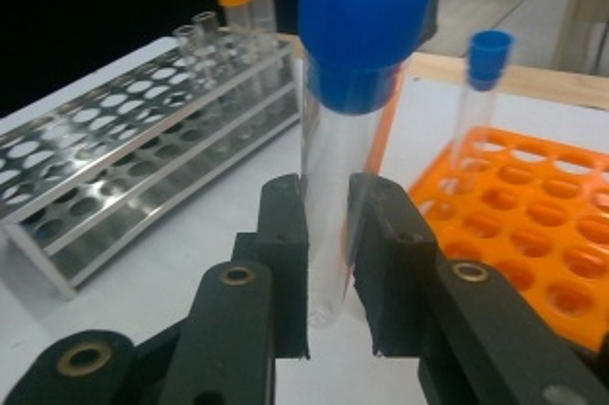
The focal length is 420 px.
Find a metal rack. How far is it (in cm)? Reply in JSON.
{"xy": [109, 136], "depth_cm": 27.0}
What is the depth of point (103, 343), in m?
0.060
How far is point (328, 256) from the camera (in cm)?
9.1
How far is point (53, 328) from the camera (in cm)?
25.6
